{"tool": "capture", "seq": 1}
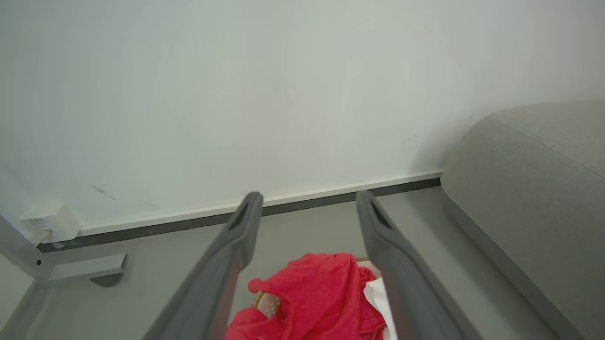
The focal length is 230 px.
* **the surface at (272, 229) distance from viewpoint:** 0.69 m
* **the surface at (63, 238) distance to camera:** 0.57 m
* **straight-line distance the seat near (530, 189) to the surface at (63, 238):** 1.07 m
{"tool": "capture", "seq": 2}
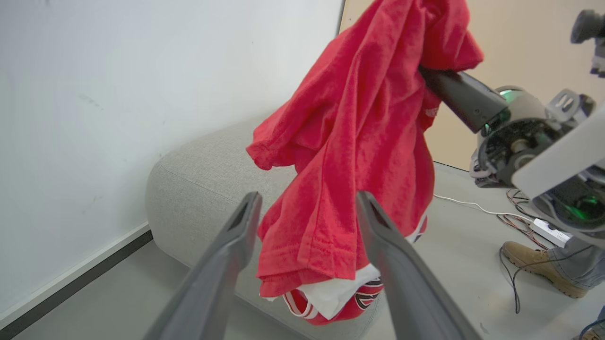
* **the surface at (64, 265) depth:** 0.50 m
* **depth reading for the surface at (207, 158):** 0.50 m
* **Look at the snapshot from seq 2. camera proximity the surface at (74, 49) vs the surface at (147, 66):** The surface at (74, 49)
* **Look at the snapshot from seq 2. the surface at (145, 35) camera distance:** 0.50 m
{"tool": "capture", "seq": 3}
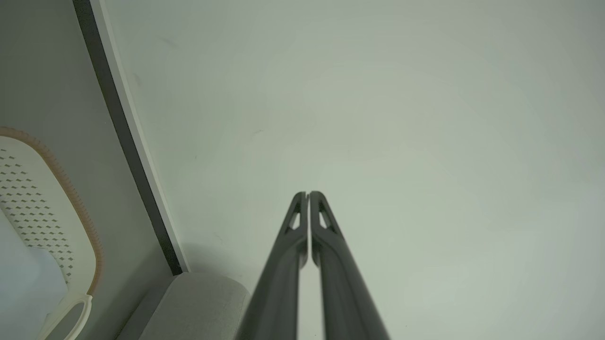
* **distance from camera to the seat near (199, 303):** 0.62 m
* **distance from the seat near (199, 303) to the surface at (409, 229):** 0.67 m
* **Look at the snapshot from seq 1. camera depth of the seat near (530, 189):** 0.42 m
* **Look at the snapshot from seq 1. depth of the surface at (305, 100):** 0.54 m
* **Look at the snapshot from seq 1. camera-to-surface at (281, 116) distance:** 0.56 m
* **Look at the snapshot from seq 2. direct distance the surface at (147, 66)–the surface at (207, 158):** 0.28 m
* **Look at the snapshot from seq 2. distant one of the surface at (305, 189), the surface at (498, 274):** The surface at (498, 274)
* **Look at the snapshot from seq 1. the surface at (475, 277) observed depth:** 0.55 m
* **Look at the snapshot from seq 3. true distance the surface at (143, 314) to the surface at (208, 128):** 0.53 m
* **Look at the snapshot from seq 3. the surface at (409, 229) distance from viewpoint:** 0.75 m
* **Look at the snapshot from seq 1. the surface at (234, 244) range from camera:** 0.08 m
